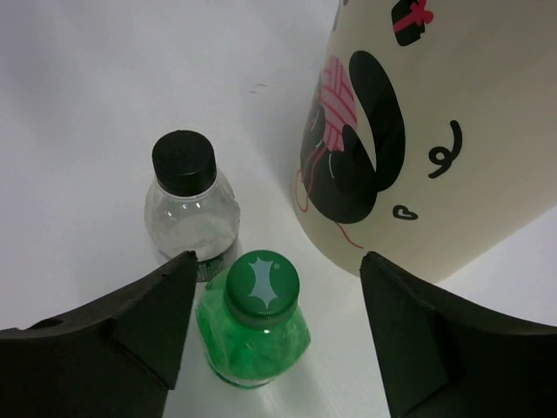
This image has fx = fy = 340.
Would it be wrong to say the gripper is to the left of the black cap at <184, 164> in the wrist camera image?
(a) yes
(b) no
(a) yes

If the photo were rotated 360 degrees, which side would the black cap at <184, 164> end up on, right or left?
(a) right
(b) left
(b) left

